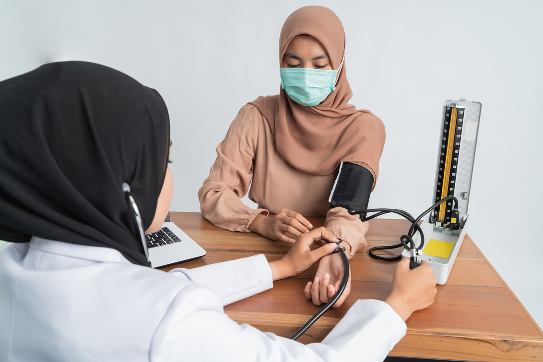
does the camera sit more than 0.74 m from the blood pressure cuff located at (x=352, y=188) Yep
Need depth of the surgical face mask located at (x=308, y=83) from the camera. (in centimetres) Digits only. 107.6
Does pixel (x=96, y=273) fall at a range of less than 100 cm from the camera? Yep
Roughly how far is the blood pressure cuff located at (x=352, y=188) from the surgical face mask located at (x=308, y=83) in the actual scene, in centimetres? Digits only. 26.3
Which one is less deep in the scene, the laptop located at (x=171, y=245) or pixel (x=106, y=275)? pixel (x=106, y=275)
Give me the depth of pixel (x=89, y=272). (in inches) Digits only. 21.3
